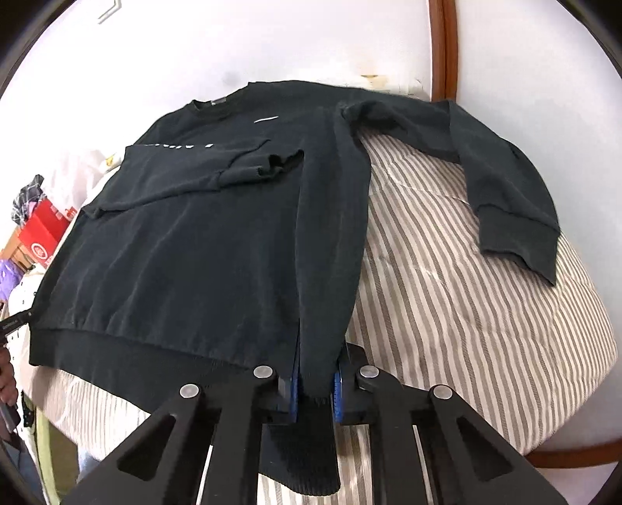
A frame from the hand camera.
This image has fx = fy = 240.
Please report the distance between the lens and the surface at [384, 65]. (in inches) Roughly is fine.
About 18 in.
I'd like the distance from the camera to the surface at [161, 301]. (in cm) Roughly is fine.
About 16 cm.
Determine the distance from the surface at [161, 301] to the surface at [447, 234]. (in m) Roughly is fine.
Close to 0.24 m.
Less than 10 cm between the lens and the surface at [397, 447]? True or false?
true
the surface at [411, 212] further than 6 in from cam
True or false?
true
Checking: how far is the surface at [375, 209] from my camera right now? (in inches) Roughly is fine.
It's about 8 in away.
